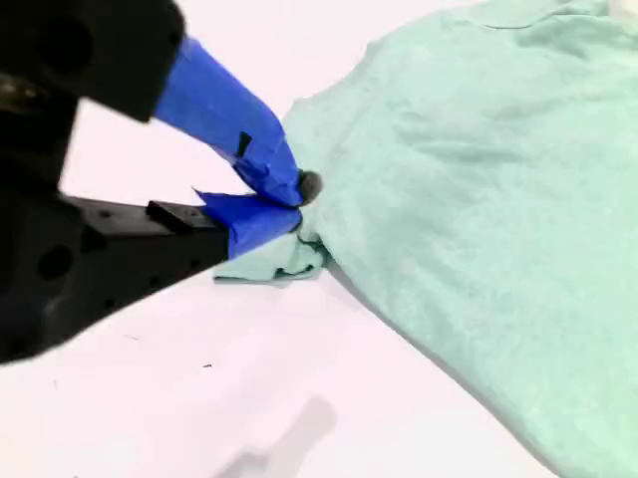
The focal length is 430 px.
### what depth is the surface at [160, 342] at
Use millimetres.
Around 256 millimetres.

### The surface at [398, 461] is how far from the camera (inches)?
Roughly 6.7 inches.

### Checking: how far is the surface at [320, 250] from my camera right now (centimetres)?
Approximately 24.4 centimetres.

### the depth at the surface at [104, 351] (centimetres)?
About 27.1 centimetres.

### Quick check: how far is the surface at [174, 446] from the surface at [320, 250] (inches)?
That's roughly 5.0 inches.

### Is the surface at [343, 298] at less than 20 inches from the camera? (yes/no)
Yes.

